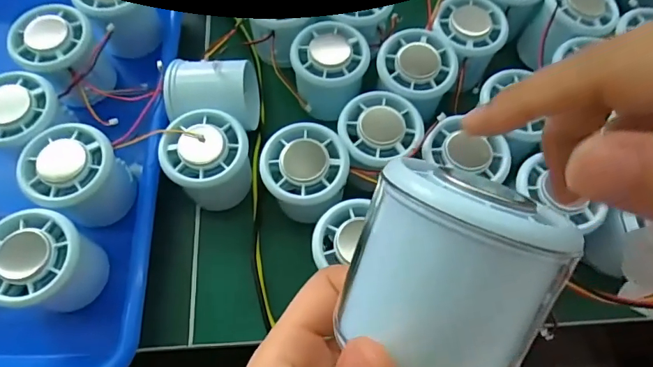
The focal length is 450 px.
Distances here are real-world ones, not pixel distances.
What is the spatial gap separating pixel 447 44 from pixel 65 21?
10.86 inches

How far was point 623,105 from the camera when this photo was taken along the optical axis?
114mm

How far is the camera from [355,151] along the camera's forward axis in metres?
0.294

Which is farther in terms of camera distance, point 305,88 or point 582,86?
point 305,88

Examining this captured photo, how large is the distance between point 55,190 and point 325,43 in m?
0.238

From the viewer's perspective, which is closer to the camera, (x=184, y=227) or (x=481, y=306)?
(x=481, y=306)

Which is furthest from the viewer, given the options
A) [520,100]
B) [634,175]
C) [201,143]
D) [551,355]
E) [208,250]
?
[551,355]

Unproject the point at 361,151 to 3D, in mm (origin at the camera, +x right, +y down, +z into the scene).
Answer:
(23, -21, 294)

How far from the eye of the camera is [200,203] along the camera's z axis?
0.331m

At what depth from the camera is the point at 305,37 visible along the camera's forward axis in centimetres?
32.6

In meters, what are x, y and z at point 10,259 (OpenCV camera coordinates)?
(-0.180, 0.043, 0.255)

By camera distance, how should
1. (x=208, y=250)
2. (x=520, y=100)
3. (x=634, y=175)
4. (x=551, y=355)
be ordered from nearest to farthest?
(x=634, y=175) → (x=520, y=100) → (x=208, y=250) → (x=551, y=355)

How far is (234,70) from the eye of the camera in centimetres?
31.4

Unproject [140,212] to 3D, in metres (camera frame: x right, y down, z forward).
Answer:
(-0.124, 0.019, 0.298)

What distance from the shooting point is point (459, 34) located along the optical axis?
0.333m

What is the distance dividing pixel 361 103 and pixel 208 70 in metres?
0.110

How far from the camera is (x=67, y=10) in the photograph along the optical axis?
0.325m

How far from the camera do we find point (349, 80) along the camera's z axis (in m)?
0.322

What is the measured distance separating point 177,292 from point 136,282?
35 mm

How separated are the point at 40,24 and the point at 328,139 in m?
0.222

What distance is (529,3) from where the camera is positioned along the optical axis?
35.1 cm
